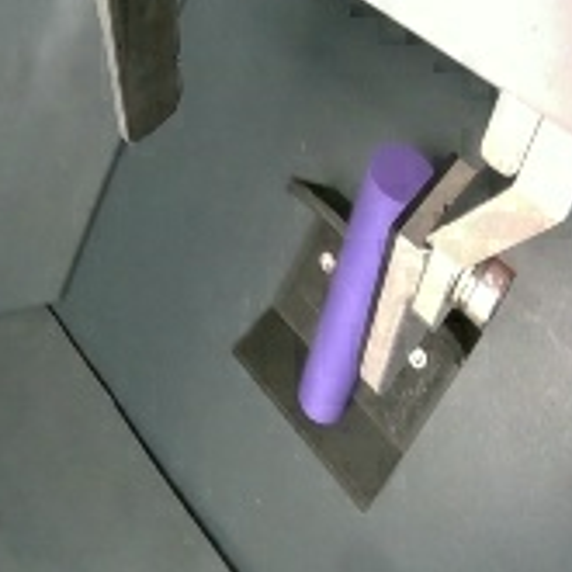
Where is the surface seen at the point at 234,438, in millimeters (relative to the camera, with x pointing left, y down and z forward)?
(41, 90, 421)

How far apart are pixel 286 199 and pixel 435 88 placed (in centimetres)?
11.2

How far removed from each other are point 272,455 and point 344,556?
0.246 ft

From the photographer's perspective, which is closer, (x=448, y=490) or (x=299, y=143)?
(x=448, y=490)

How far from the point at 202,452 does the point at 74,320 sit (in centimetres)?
15.9

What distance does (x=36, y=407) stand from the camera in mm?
452

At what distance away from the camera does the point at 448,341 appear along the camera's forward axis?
28.9cm

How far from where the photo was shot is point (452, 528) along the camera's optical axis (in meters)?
0.357

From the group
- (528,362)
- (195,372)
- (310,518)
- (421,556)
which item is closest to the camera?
(528,362)

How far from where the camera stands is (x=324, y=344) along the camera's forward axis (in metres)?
0.317

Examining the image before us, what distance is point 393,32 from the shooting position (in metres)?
0.363

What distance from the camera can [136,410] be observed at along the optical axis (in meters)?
0.460

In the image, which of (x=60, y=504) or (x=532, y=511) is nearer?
(x=532, y=511)

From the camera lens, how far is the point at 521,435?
1.113 ft

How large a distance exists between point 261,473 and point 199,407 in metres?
0.065

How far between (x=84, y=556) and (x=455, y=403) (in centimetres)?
29.2

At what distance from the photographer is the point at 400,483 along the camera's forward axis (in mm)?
370

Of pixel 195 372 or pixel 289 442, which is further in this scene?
pixel 195 372

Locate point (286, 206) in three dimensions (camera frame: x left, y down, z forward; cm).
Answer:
(0.1, -4.3, 39.6)

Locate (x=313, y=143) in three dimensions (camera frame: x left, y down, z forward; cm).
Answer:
(-1.8, -7.4, 38.6)

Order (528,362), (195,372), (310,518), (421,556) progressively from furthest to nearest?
(195,372), (310,518), (421,556), (528,362)

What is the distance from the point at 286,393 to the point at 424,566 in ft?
0.416

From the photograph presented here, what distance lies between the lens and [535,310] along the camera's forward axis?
334 mm
